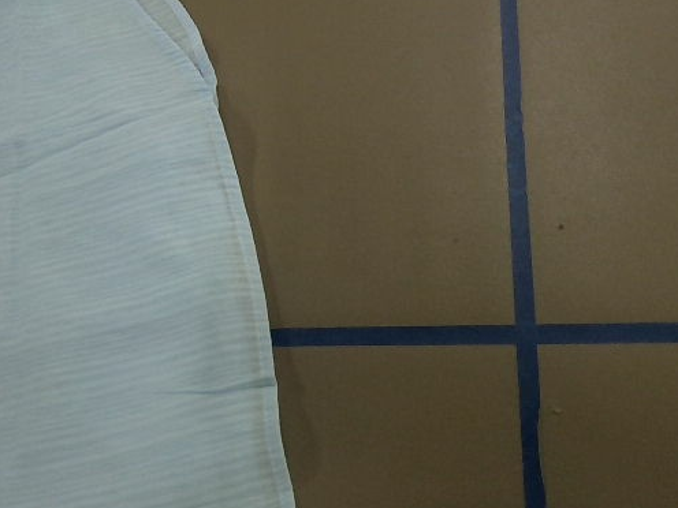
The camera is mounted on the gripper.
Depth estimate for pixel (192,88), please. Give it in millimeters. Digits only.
412
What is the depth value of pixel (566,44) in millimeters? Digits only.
365
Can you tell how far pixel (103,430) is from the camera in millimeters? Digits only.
342
